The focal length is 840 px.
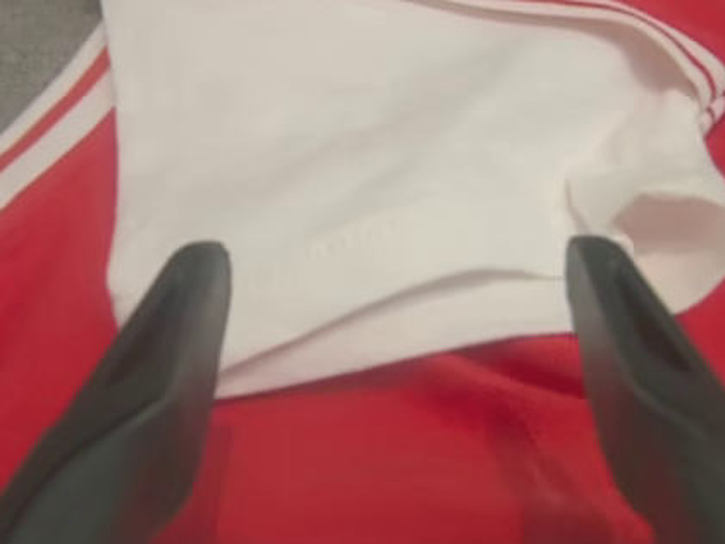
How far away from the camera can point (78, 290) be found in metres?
0.15

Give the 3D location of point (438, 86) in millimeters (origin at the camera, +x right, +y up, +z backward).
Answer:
(16, 39, -175)

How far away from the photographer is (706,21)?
19.5 centimetres

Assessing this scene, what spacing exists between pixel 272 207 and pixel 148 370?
0.233 feet

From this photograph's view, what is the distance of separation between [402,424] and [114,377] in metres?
0.06

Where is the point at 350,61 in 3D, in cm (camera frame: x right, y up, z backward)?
(-0.3, 4.6, -18.2)

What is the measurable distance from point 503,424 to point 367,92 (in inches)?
3.03

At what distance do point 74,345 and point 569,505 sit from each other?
0.08 metres

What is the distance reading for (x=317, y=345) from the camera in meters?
0.14

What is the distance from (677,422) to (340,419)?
0.220 feet

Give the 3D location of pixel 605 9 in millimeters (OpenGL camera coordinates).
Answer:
(56, 60, -187)

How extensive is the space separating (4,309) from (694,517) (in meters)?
0.12

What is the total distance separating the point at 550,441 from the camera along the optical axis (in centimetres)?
13.4

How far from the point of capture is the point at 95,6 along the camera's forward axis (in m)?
0.21

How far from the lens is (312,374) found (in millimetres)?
134

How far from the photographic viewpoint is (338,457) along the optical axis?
0.13 m

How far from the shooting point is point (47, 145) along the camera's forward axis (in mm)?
174

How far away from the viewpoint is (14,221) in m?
0.16
